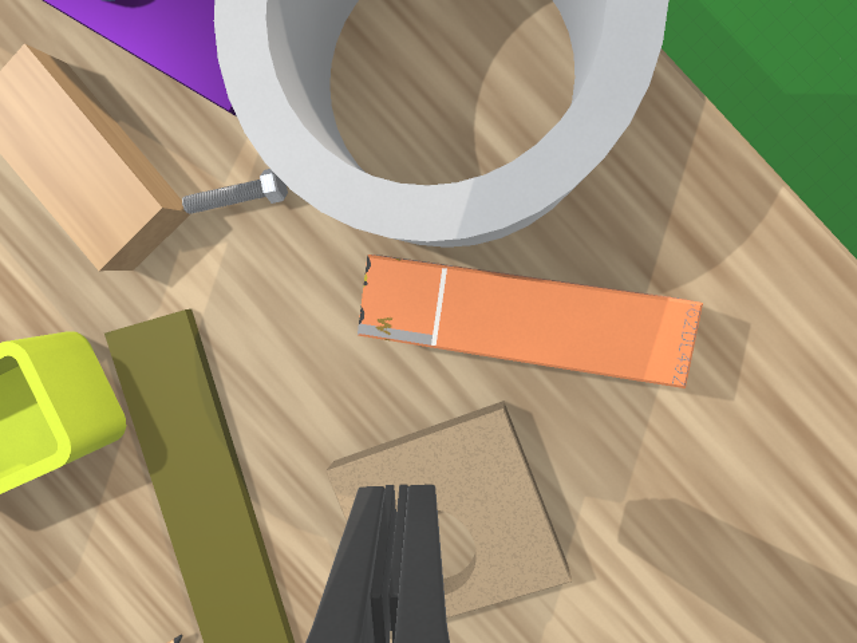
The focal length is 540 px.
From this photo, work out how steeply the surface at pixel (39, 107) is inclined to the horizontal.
About 0 degrees.
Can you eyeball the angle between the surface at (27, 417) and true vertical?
About 90 degrees.
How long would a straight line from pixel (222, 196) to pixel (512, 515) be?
About 14 cm.
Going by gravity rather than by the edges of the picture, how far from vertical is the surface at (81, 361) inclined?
About 0 degrees.
